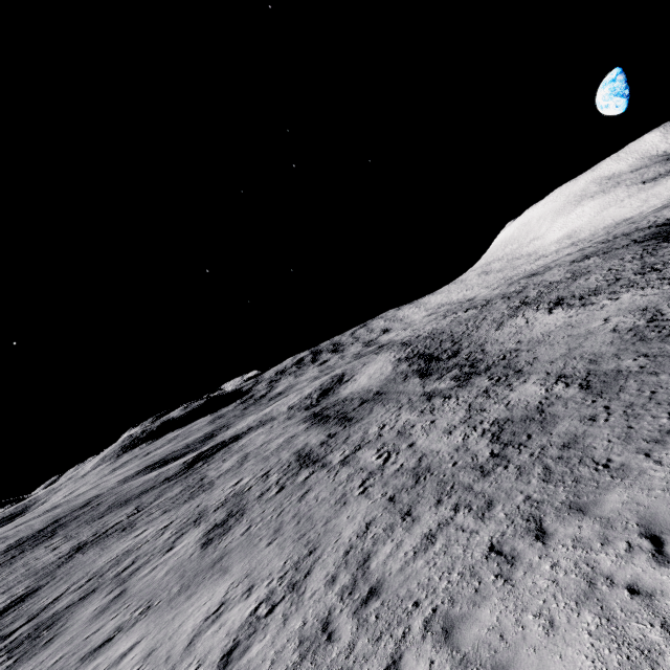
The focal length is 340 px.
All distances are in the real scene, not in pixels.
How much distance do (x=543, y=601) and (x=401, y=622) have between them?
9.09 ft

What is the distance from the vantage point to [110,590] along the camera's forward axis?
17672 mm

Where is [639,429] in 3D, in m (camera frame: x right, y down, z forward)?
(9.16, 2.85, 10.09)

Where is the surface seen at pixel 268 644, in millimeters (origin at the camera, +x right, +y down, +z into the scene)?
(-1611, 7496, 8117)

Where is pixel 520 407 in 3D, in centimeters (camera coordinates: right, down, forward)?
(936, 367, 1688)

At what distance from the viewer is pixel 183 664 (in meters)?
8.96

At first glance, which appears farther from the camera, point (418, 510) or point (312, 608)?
point (418, 510)

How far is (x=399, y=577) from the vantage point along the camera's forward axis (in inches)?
324

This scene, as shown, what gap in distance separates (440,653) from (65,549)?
40.0 meters

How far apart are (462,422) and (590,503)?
436 inches

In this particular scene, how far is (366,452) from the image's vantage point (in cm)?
2094

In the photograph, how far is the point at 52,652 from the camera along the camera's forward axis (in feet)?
45.2

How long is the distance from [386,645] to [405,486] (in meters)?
7.59

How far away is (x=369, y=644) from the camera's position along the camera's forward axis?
6594 millimetres

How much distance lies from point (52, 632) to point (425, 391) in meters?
28.1

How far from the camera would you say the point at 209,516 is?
22.6 m

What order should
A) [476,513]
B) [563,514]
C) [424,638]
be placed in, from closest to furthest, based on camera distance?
[424,638] → [563,514] → [476,513]

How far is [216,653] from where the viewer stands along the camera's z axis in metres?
8.74

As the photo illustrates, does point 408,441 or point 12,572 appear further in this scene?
point 12,572

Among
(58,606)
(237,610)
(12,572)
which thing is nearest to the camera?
(237,610)

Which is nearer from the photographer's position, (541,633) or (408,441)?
(541,633)

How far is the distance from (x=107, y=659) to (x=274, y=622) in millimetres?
7335

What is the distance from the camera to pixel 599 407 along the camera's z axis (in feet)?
42.7
